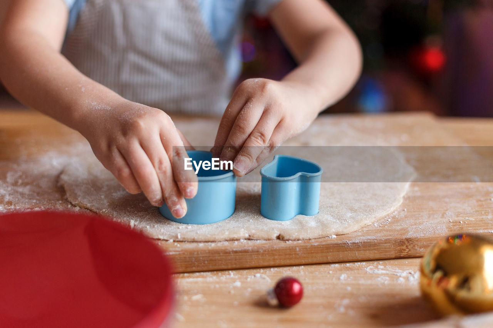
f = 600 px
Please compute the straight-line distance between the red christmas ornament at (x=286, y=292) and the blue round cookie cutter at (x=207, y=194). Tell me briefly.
Looks like 9.8 centimetres.
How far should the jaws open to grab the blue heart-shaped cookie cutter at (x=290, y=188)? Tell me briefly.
I'd say 4.9 centimetres.
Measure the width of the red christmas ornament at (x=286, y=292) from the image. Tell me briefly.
About 1.7 centimetres.
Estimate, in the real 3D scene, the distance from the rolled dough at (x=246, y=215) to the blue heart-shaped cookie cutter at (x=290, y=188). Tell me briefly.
Straight line: 4.2 centimetres.
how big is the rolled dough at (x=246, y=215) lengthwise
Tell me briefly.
Probably 27.0 centimetres.
